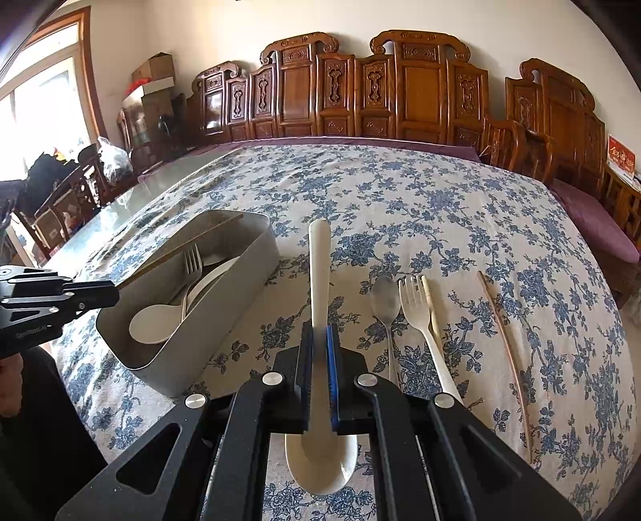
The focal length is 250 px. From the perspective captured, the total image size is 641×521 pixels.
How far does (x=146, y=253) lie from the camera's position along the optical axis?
347 millimetres

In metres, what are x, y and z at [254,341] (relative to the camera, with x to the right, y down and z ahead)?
(-0.058, 0.064, 0.211)

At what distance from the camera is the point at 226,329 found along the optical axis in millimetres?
213

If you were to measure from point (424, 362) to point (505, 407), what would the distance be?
86 millimetres

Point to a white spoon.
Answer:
[319,281]

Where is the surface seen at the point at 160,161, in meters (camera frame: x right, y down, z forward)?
(-1.227, -0.843, 1.477)

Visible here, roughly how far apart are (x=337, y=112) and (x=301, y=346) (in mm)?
1386

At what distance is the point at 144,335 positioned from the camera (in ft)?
0.631

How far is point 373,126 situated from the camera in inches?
44.00

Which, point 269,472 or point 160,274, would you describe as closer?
point 269,472

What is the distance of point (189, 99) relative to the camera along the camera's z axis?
146.7 cm

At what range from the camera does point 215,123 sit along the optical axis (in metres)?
1.497

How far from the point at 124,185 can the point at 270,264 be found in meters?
1.846

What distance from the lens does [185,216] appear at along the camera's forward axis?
0.423 metres

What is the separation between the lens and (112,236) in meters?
0.430

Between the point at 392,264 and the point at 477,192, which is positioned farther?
the point at 477,192

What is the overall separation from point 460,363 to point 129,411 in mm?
305

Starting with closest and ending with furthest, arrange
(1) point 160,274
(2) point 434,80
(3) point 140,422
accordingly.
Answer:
(3) point 140,422
(1) point 160,274
(2) point 434,80
